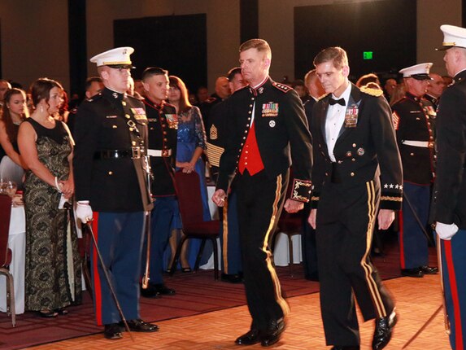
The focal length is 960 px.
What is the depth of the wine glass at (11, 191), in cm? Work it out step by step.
Opposite edges: (14, 182), (11, 199)
True size ≈ 11.6 cm
Apparent size = √((14 − 11)² + (199 − 182)²) = 17 px
Depth = focal length × true size ÷ apparent size = 960 × 11.6 ÷ 17 = 655.1 cm
